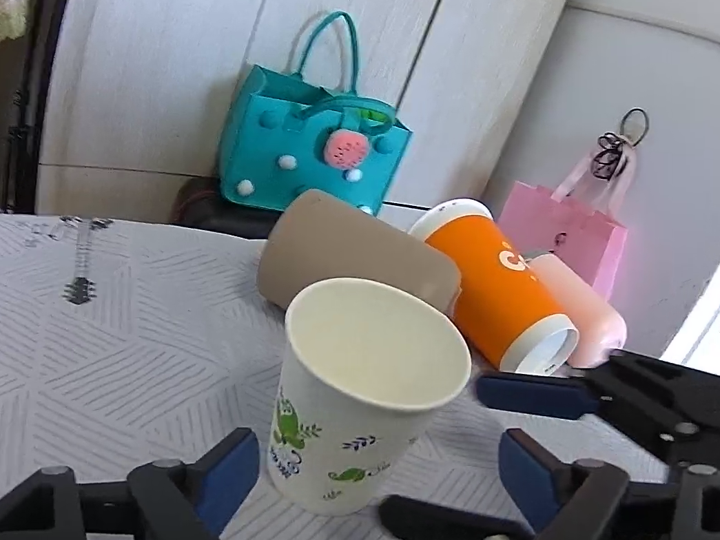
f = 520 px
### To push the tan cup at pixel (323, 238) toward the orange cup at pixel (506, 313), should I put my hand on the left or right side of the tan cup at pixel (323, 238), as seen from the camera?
left

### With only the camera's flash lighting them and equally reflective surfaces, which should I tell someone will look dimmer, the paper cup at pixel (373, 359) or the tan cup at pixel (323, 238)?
the tan cup

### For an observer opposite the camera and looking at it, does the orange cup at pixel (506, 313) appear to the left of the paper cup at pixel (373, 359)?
yes

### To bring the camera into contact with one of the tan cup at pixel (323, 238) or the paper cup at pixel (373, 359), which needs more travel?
the tan cup

